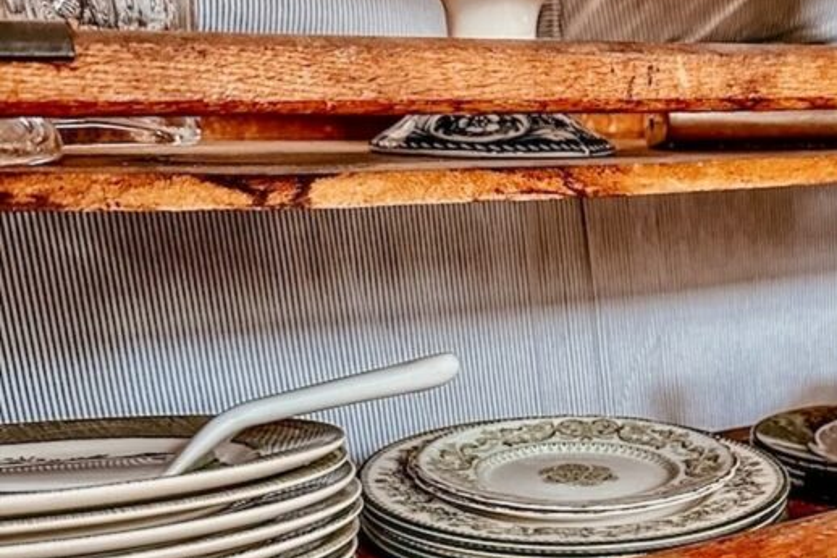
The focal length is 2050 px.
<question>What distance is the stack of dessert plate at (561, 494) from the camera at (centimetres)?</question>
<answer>about 123.1 cm</answer>
